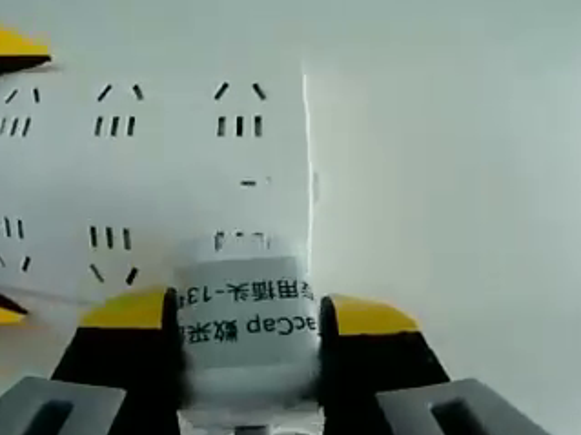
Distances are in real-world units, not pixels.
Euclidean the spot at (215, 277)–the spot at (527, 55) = 7.7 inches
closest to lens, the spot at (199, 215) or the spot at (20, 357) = the spot at (199, 215)
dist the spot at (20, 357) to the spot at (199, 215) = 4.9 inches
